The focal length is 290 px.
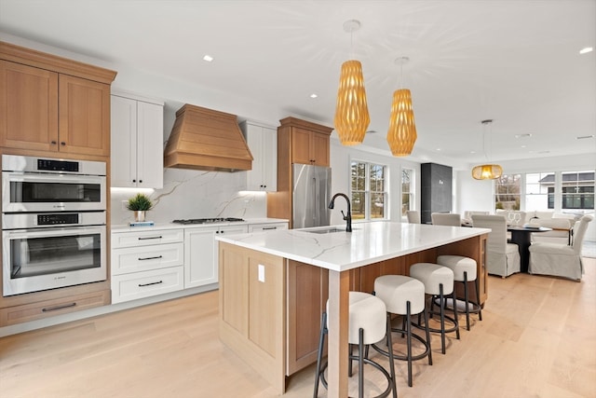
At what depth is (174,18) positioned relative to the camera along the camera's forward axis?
2.31 metres

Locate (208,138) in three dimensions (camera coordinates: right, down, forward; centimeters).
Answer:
(-116, -78, 373)

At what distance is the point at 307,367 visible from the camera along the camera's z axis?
2029mm

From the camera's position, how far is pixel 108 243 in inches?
114

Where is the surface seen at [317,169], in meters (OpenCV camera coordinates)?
(0.32, -0.50, 4.84)

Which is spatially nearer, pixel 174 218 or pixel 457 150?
pixel 174 218

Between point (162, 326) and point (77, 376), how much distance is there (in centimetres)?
78

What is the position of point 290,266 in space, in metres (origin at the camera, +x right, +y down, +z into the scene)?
(-0.05, 0.40, 1.74)

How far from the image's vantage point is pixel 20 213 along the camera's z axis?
2463 millimetres

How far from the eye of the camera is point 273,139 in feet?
15.2

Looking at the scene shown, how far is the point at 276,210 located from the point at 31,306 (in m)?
3.05

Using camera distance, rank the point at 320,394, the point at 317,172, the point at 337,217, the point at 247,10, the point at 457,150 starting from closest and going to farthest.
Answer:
the point at 320,394, the point at 247,10, the point at 317,172, the point at 337,217, the point at 457,150

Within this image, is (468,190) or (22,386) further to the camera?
(468,190)

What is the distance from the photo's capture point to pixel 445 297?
2.86 m

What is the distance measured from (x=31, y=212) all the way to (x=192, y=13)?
217 centimetres

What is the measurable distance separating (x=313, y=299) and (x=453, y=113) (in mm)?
4268

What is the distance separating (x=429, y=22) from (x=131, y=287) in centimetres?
373

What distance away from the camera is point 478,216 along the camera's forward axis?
4512 millimetres

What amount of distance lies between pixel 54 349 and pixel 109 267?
2.62 ft

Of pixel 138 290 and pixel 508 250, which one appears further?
pixel 508 250

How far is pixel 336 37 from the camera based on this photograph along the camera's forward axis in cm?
254

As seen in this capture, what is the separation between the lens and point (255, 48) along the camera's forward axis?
2.77 meters

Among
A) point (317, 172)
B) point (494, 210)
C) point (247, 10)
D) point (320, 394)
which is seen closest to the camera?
point (320, 394)
